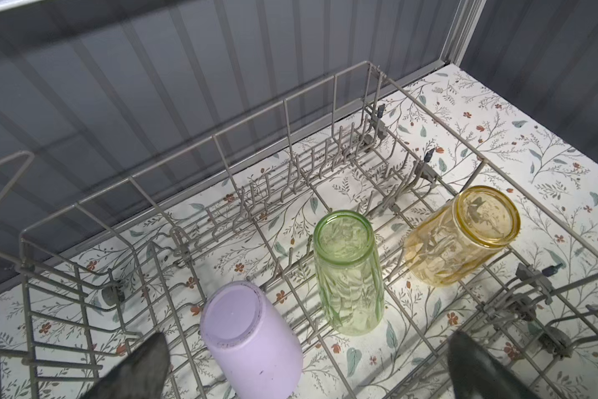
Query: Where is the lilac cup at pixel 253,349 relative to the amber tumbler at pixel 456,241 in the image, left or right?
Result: Left.
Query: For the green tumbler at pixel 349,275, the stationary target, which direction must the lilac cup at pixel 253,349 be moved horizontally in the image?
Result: Right.
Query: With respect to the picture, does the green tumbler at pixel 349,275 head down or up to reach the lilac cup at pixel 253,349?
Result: Down.
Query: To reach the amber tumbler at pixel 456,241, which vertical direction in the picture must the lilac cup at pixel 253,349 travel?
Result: Up.
